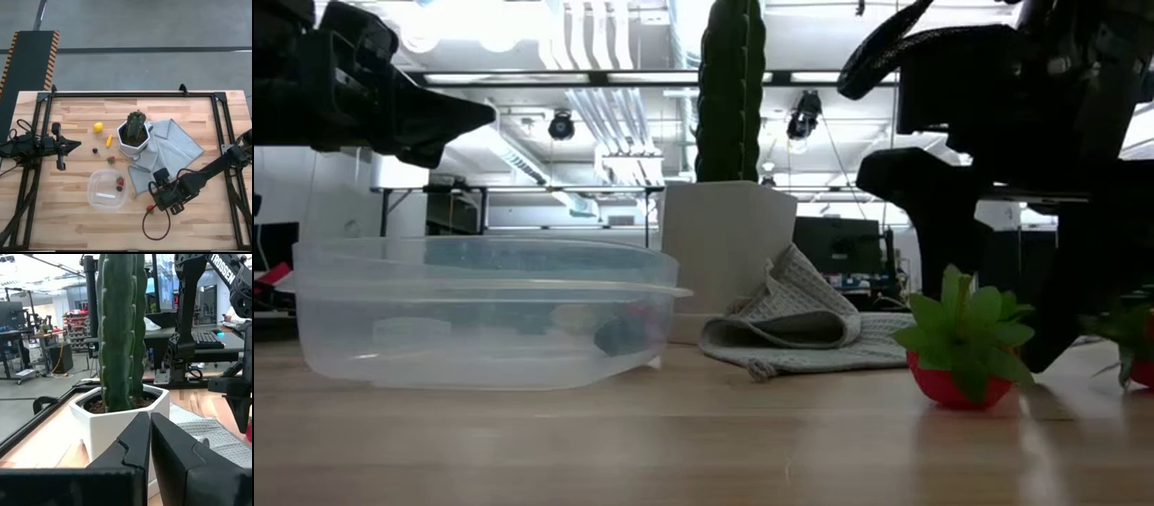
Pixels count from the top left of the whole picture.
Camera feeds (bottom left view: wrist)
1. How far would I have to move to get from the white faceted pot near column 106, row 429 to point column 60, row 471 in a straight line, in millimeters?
264 millimeters
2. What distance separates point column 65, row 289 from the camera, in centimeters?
529.9 centimeters
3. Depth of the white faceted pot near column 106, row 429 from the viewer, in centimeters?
29.4 centimeters
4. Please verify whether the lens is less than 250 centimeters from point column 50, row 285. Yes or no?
no
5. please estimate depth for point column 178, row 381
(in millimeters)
782 millimeters
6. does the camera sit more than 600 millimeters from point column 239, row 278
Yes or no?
no
